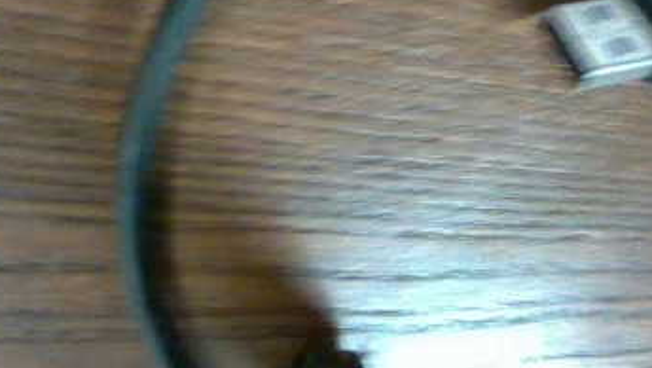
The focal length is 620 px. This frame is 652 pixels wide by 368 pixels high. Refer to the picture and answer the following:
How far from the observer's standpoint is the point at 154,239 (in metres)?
0.085

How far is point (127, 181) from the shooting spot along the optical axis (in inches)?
3.17

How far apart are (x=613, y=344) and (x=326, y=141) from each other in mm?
70

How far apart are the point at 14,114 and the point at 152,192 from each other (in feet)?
0.063

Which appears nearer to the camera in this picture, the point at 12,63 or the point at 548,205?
the point at 12,63

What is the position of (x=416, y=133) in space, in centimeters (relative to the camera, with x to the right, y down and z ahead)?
(1.3, -0.7, 8.9)

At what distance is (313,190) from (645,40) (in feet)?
0.162

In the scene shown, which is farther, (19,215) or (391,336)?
(391,336)

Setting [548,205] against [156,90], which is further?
[548,205]

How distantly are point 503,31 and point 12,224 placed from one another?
71 millimetres

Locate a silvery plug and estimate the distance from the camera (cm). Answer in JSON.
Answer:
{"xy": [613, 35], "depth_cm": 8.0}

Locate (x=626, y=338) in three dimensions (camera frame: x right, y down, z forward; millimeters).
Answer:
(56, 29, 114)

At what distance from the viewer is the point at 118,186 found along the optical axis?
81 mm

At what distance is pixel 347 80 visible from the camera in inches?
3.29

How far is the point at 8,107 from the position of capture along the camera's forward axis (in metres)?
0.074

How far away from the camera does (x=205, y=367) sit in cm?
9.3

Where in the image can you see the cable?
(139, 183)

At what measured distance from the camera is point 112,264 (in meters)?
0.084

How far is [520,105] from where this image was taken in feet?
0.300
